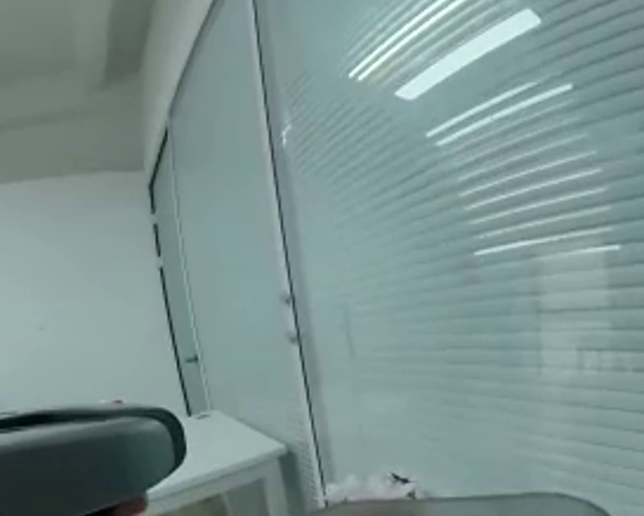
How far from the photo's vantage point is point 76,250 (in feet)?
7.949

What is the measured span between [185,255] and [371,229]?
1420 mm

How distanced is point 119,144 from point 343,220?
108.91 inches

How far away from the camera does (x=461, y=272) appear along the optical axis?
493 millimetres

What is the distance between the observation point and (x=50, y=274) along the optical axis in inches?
90.16

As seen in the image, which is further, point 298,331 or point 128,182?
point 128,182

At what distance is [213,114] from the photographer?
1361 millimetres

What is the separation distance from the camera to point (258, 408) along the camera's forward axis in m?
1.148

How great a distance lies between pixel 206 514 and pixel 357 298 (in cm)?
205.5

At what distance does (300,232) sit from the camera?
86.1 cm

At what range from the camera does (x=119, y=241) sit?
2.592 metres

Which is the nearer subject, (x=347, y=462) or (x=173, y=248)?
(x=347, y=462)

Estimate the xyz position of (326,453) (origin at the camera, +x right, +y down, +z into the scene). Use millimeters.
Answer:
(9, 482, 797)

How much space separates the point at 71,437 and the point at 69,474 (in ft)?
0.039

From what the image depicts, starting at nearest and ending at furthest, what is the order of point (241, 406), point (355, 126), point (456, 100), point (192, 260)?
point (456, 100) → point (355, 126) → point (241, 406) → point (192, 260)

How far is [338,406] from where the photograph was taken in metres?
0.751

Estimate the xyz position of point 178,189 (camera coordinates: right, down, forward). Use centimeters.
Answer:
(-73.9, -38.1, 188.8)

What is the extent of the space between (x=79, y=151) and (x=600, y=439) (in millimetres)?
3345

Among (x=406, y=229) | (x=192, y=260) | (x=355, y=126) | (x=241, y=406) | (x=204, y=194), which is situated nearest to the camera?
(x=406, y=229)

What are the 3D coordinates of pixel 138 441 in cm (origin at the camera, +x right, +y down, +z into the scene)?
(-6.1, 5.5, 9.8)

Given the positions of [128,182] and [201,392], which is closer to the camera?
[201,392]

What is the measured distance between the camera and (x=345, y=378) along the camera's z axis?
2.394 ft

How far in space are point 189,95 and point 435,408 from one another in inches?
67.09
